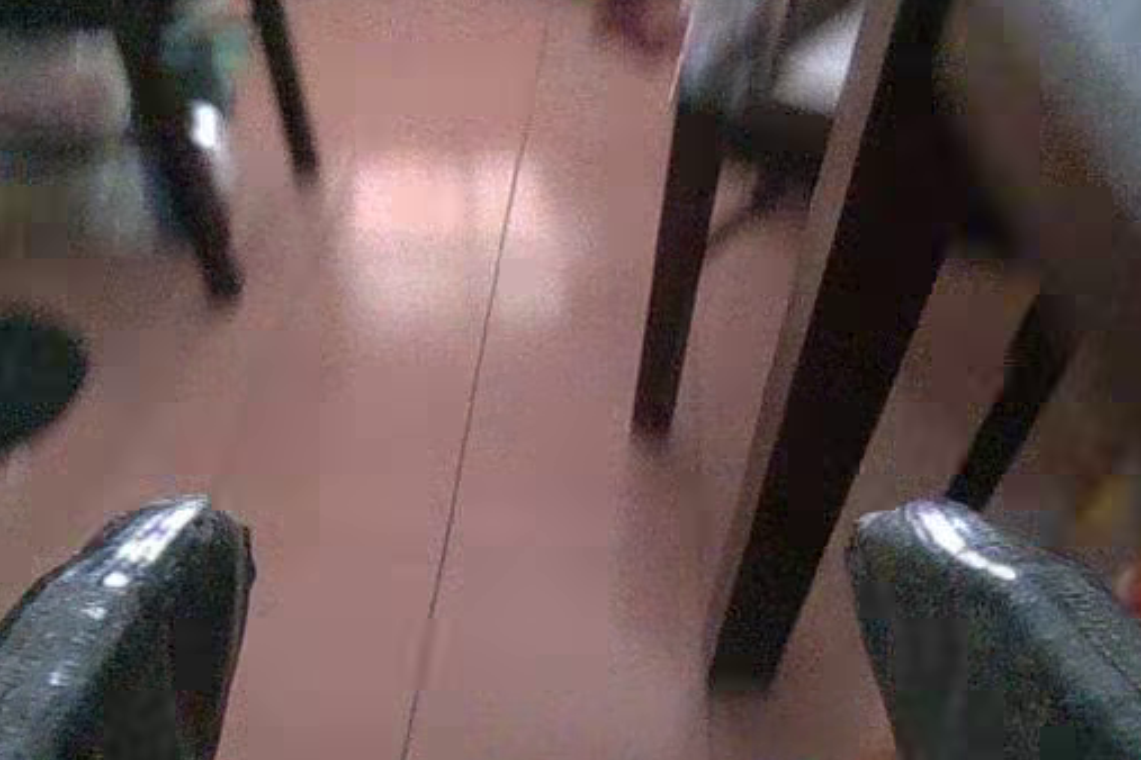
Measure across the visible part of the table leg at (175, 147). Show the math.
Real span ~ 36.6 cm
Edge pixels: (132, 24), (228, 298)
Span in pixels = sqrt((228 - 132)**2 + (298 - 24)**2) = 290 px
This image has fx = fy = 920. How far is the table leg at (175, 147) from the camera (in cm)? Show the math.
Distance = focal length * real span / span in pixels = 920 * 36.6 / 290 = 116.1 cm
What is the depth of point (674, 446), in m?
1.113
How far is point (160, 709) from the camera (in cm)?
7.6
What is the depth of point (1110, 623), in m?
0.069
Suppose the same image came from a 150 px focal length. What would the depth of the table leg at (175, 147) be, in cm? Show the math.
Distance = focal length * real span / span in pixels = 150 * 36.6 / 290 = 18.9 cm
